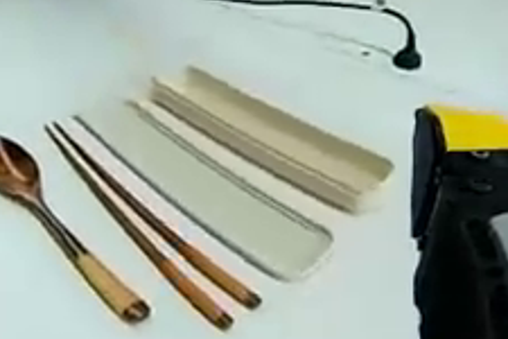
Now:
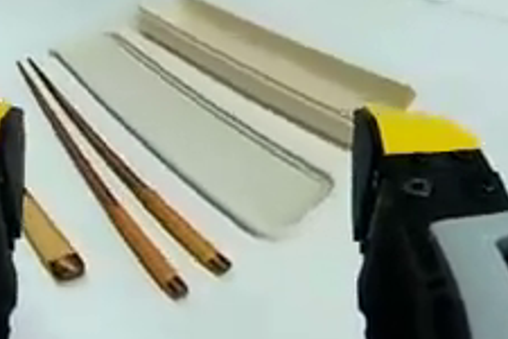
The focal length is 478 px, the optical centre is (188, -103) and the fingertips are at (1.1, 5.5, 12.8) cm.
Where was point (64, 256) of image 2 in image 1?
[132, 304]
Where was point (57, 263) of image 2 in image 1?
[128, 310]
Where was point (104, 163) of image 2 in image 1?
[144, 223]
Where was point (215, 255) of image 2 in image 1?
[248, 293]
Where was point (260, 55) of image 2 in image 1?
[260, 126]
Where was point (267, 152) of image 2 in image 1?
[277, 212]
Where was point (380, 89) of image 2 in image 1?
[364, 161]
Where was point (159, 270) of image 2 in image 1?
[208, 308]
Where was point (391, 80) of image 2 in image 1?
[372, 152]
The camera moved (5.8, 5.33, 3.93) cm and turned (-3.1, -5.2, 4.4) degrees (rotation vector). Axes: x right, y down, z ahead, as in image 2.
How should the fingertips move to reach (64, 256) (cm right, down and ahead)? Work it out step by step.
Match in image 1: (132, 304)
Lens distortion: too large to triangulate
Depth ≈ 15.7 cm
Right of the camera ≈ -5.3 cm
Down from the camera ≈ 15.4 cm
Offset = (right, down, depth) − fingertips = (-5.3, 15.4, 15.7) − (1.1, 5.5, 12.8) = (-6.4, 9.9, 2.9) cm
Between the fingers? no
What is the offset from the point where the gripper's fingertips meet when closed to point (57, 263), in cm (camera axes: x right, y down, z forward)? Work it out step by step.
Match in image 1: (128, 310)
Lens distortion: too large to triangulate
Depth ≈ 15.3 cm
Right of the camera ≈ -5.6 cm
Down from the camera ≈ 15.6 cm
Offset = (right, down, depth) − fingertips = (-5.6, 15.6, 15.3) − (1.1, 5.5, 12.8) = (-6.7, 10.1, 2.5) cm
Between the fingers? no
